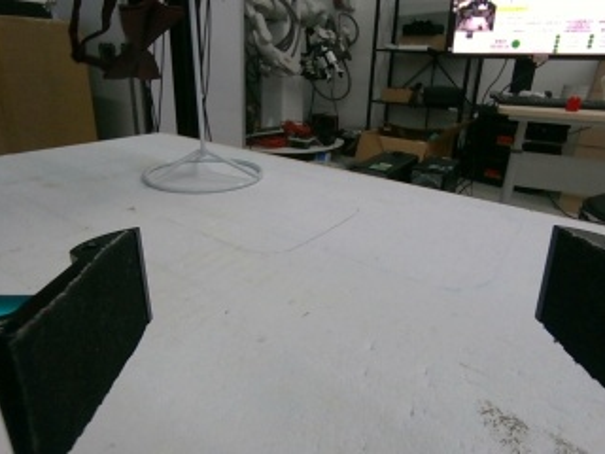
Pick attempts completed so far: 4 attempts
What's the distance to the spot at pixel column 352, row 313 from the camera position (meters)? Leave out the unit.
0.234
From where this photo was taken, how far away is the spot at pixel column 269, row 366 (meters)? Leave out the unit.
0.193
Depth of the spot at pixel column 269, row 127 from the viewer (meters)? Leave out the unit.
3.239
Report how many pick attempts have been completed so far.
4 pick attempts have been completed so far.
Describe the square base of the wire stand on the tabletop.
The base of the wire stand is actually round, not square.
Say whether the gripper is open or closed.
The gripper is open, with its two dark jaws wide apart.
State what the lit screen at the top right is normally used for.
It is normally used for displaying images and information, such as from a computer.
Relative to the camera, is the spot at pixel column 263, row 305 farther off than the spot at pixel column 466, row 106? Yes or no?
no
